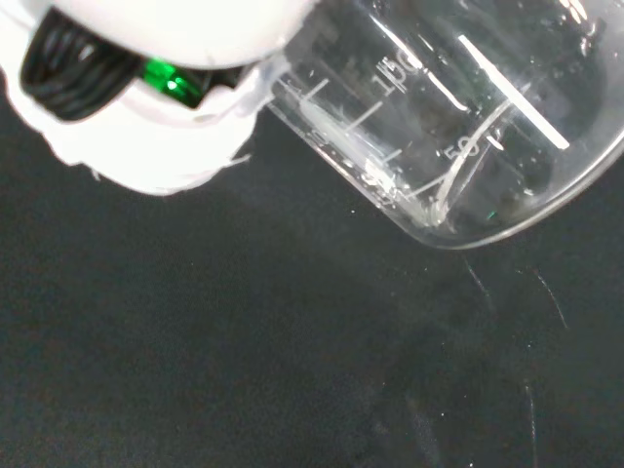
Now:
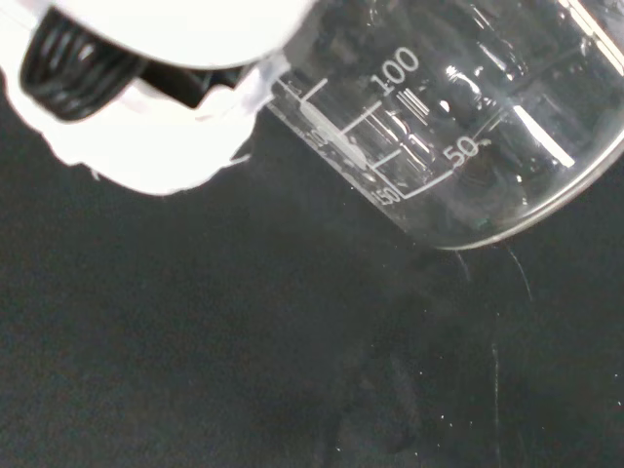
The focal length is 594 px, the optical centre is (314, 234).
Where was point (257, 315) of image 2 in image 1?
[252, 351]
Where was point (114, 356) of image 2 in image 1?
[94, 399]
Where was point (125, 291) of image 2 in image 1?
[106, 327]
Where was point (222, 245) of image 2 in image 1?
[212, 276]
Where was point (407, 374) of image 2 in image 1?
[426, 416]
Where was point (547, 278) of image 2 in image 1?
[583, 304]
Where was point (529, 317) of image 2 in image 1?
[566, 348]
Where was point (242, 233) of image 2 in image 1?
[233, 262]
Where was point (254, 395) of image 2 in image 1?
[251, 441]
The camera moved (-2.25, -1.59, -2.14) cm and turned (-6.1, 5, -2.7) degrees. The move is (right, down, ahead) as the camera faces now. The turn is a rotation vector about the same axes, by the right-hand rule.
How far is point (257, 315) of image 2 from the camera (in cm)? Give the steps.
In image 1: (252, 351)
Lens distortion: small
Without the rotation = (252, 351) rotated by (6.1, -5, 2.7) degrees = (196, 283)
Shift in x = 196 - 257 = -61 px
Pixels from centre = 196 - 314 = -118 px
Depth = (focal length × move right - pixels from centre × move ahead) / shift = (594 × (-2.25) - (-118) × (-2.14)) / (-61) = (-1336.5 - 252.52) / (-61) = -1589.02 / (-61) = 26.0 cm
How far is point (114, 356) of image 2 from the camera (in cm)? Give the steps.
In image 1: (94, 399)
Lens distortion: small
Without the rotation = (94, 399) rotated by (6.1, -5, 2.7) degrees = (33, 326)
Shift in x = 33 - 114 = -81 px
Pixels from centre = 33 - 314 = -281 px
Depth = (focal length × move right - pixels from centre × move ahead) / shift = (594 × (-2.25) - (-281) × (-2.14)) / (-81) = (-1336.5 - 601.34) / (-81) = -1937.84 / (-81) = 23.9 cm
